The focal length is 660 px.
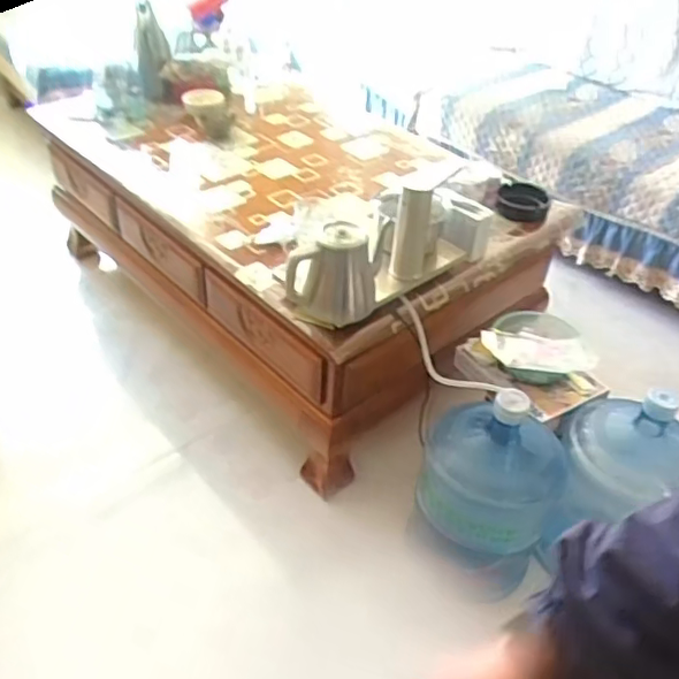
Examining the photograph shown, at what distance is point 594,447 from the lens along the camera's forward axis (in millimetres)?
1321

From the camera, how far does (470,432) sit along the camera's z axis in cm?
123.9

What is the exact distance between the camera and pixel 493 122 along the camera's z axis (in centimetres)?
234.0

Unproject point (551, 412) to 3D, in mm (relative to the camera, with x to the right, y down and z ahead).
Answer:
(426, 147, 1324)

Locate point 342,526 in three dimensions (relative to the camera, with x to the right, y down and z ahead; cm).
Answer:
(0.7, 44.2, 155.8)

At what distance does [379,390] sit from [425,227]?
0.357 m

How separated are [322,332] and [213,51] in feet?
4.269

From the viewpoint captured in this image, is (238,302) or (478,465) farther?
(238,302)

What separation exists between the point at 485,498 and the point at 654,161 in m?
1.521

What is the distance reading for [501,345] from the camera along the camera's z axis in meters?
1.352

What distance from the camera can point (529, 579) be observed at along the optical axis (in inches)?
55.22

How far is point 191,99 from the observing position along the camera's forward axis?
1895 millimetres

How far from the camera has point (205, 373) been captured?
1714 millimetres

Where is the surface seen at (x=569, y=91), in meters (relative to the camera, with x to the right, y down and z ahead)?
(0.902, -0.974, 2.592)

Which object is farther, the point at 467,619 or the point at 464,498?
the point at 467,619

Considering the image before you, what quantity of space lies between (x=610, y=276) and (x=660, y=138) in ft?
1.566

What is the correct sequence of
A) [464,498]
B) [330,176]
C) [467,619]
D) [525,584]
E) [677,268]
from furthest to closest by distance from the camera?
[677,268], [330,176], [467,619], [525,584], [464,498]

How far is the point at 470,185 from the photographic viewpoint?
4.796 feet

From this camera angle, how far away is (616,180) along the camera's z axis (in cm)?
205.5

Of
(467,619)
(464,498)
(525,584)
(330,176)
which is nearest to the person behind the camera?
(464,498)

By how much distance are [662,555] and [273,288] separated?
1.023 meters

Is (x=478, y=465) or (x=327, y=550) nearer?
(x=478, y=465)

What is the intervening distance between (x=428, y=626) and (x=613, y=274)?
1.281 m
